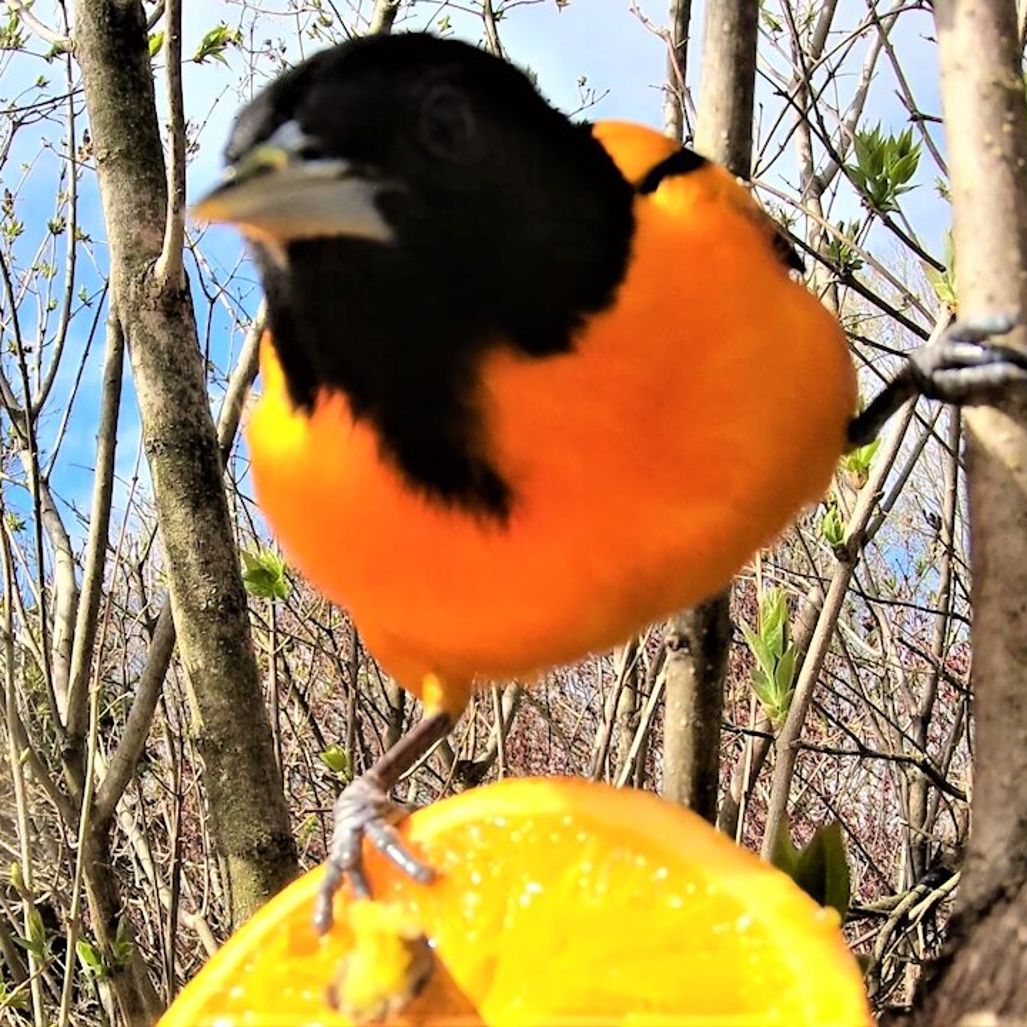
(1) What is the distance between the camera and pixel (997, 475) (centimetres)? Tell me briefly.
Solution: I'd say 18.0 cm.
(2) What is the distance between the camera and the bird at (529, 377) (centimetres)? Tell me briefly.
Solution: I'd say 19.7 cm.
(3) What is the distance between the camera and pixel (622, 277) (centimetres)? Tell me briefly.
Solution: I'd say 20.4 cm.
